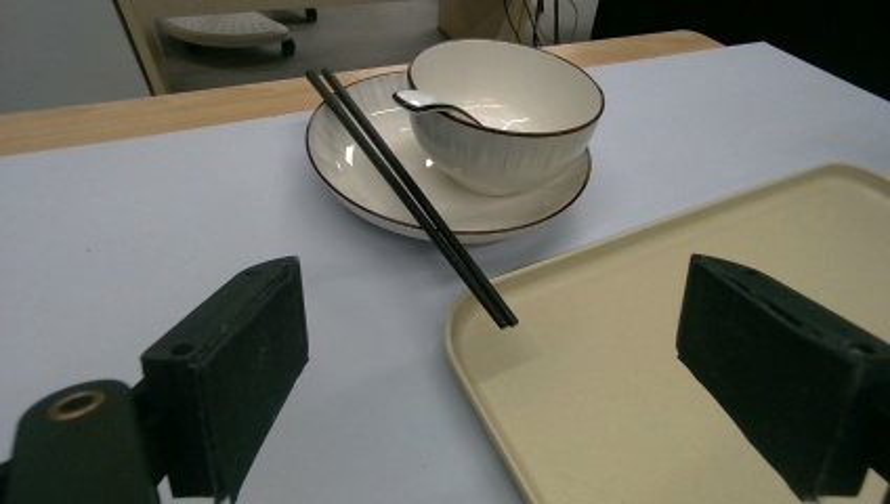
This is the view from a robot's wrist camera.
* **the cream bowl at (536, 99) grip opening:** 10.8 cm
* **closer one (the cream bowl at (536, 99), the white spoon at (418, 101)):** the white spoon
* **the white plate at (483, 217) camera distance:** 27.6 cm
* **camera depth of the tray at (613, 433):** 19.7 cm
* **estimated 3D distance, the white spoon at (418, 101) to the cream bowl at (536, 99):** 12.4 cm
